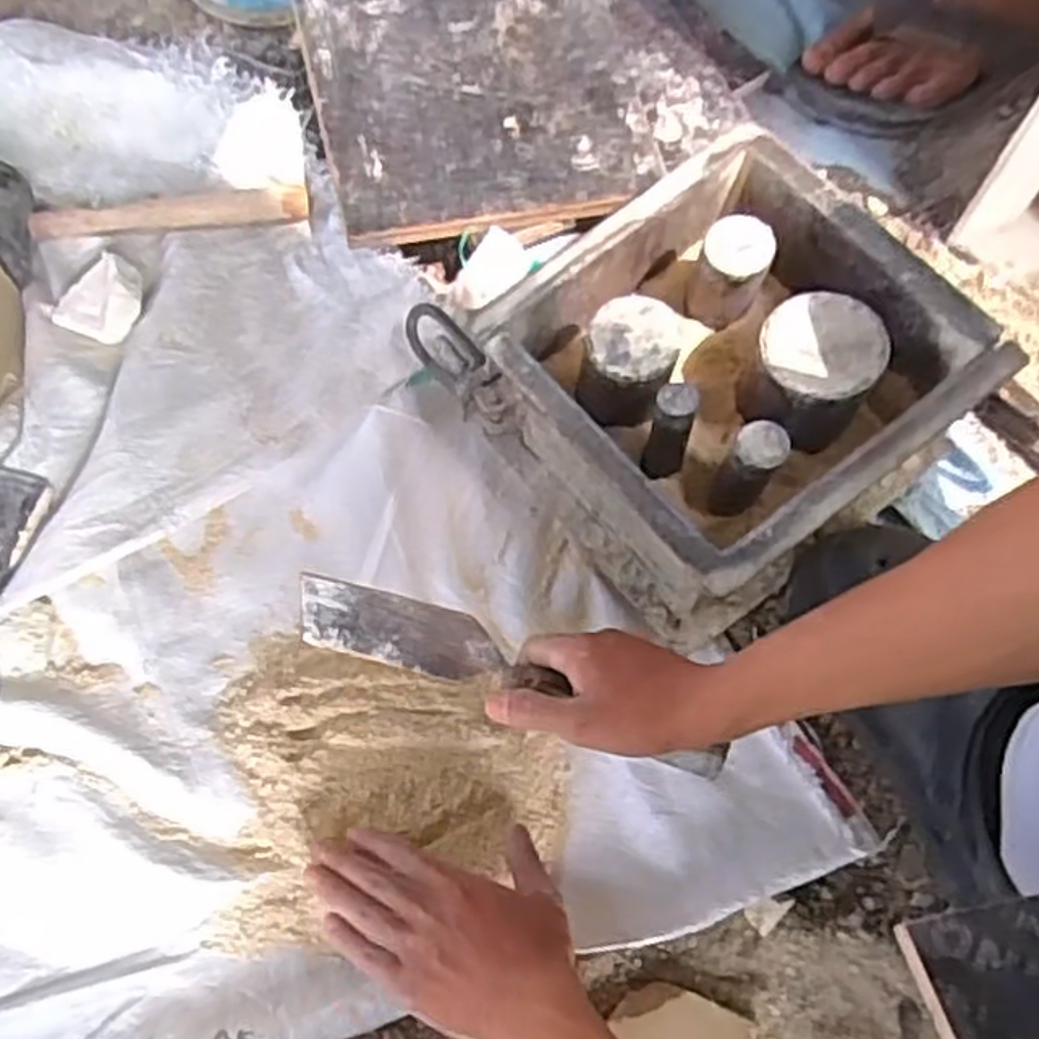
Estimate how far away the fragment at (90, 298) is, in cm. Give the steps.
Edge pixels: (133, 265), (78, 336)
Actual size ~ 7.0 cm
Size in the image = sqrt((133 - 78)**2 + (336 - 265)**2) = 90 px
Focal length ~ 960 px
Depth = focal length * actual size / size in the image = 960 * 7.0 / 90 = 74.7 cm
